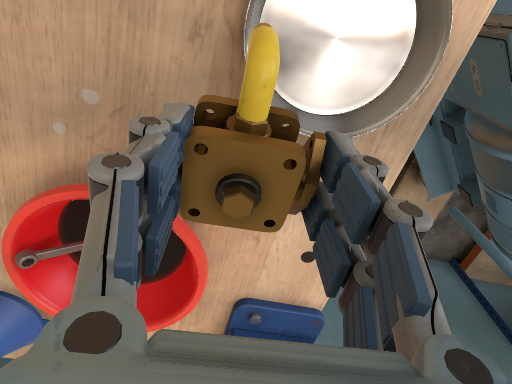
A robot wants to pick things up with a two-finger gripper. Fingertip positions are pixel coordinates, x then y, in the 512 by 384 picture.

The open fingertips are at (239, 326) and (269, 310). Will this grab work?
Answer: No

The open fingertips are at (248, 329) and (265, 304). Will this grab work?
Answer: No

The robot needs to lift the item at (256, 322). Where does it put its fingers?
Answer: [[240, 317], [269, 315]]

